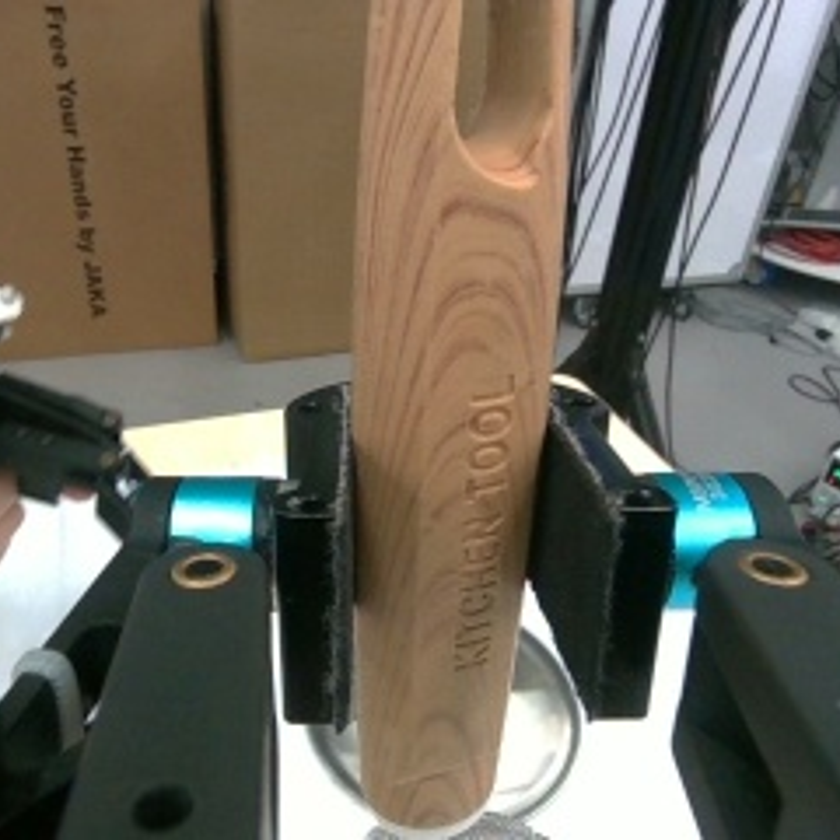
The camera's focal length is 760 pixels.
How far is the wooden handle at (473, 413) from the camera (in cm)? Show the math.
True size ≈ 2.3 cm
Endpoints: (355, 409), (547, 417)
Size in pixels = √((547 - 355)² + (417 - 409)²) = 192 px
Depth = focal length · true size / size in pixels = 760 · 2.3 / 192 = 9.1 cm
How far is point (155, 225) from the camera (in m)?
1.819
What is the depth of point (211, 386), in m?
1.865
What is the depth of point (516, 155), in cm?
8.0
